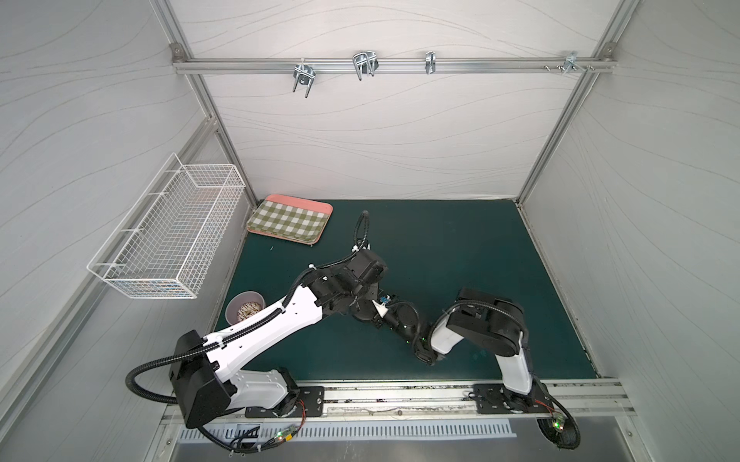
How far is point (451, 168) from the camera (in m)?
1.16
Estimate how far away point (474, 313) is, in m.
0.58
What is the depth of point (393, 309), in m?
0.80
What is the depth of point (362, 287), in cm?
58.1
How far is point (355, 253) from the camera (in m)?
0.58
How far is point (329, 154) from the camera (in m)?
1.09
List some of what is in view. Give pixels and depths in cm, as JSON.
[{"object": "green white checkered cloth", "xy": [280, 220], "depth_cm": 116.2}, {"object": "aluminium base rail", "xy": [343, 401], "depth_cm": 76.8}, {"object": "pink plastic tray", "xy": [289, 201], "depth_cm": 123.2}]
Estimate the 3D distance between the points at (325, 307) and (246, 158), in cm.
82.5
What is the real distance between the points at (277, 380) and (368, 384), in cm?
26.8
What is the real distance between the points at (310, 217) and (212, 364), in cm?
80.4
